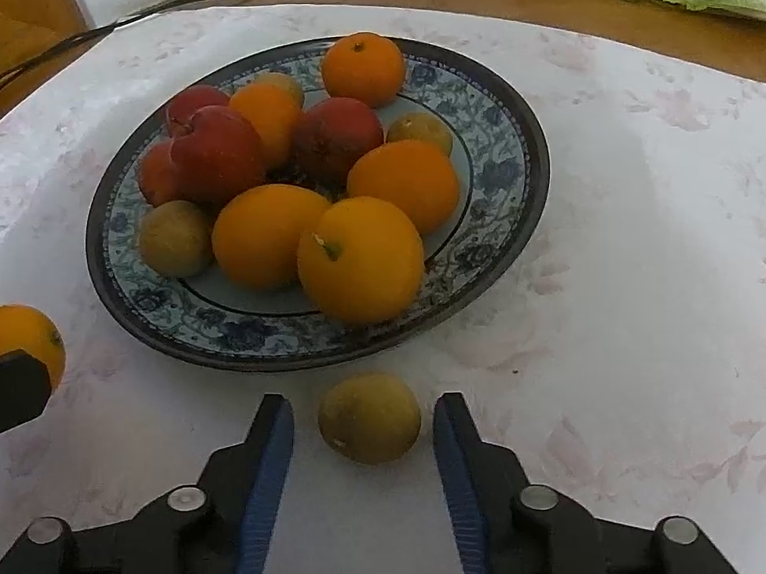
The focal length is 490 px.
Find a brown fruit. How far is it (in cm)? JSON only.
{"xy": [369, 418], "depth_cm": 11.3}
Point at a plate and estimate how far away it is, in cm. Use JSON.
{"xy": [511, 196], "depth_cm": 15.4}
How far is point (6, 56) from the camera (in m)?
0.357
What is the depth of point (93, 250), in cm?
15.8
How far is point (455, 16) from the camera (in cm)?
27.0
